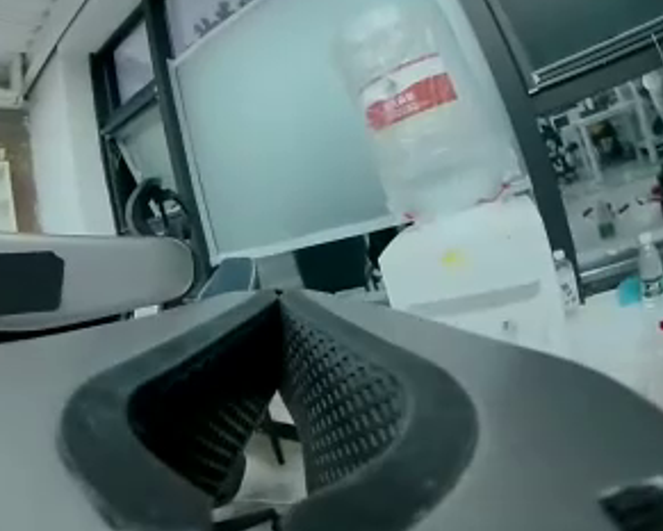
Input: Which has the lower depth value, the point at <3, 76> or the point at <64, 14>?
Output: point at <64, 14>
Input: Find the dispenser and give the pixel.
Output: <477, 249>
